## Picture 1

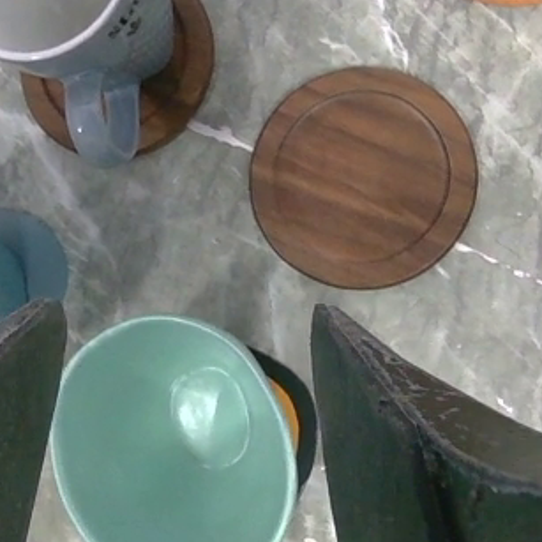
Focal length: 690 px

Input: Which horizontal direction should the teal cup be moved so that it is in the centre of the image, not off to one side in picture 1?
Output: right
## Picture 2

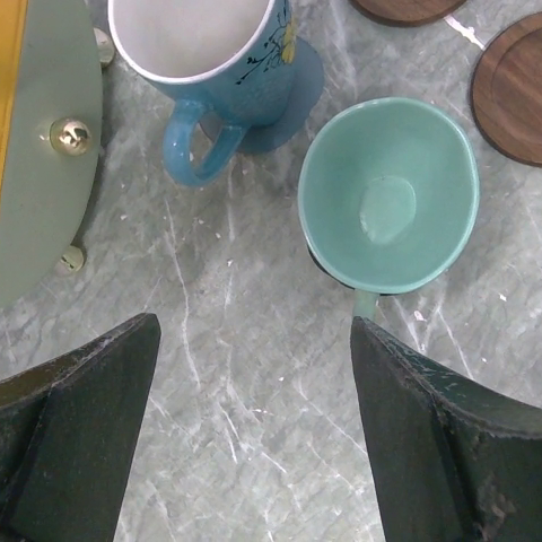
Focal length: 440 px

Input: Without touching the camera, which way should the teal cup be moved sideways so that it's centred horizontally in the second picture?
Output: left
